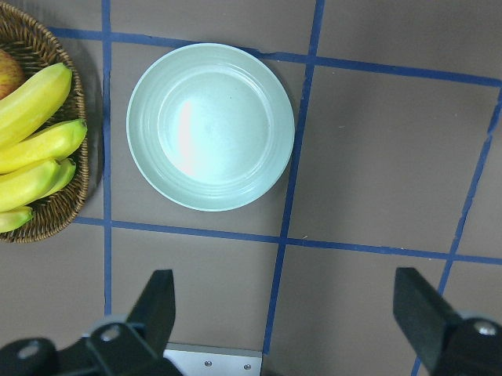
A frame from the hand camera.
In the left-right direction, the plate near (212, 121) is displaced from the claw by 7 cm left.
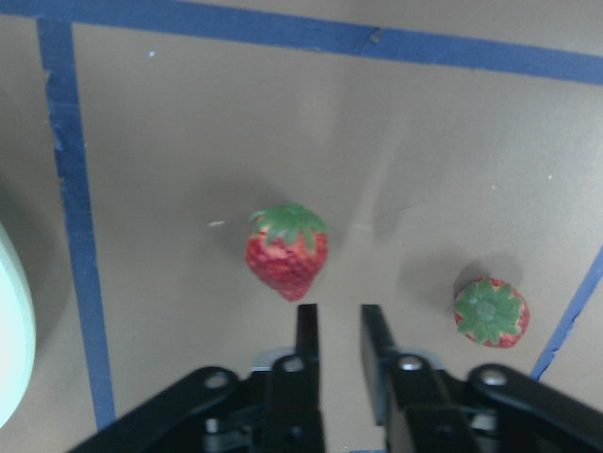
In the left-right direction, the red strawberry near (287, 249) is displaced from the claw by 2 cm left.
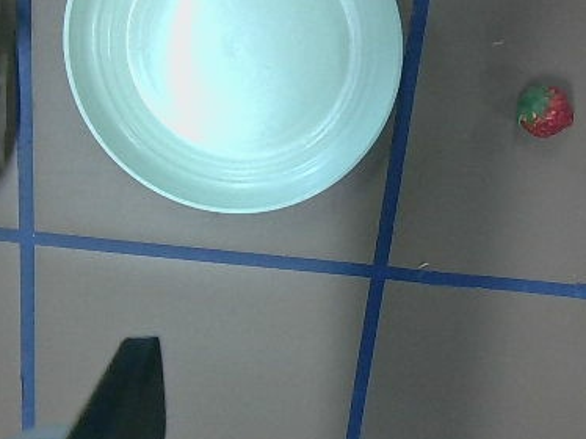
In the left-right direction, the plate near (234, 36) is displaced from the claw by 8 cm left.
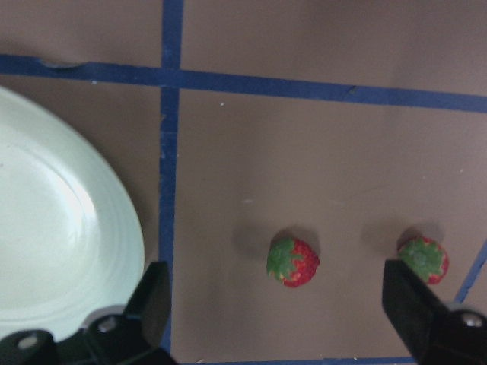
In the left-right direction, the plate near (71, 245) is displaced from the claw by 12 cm left.
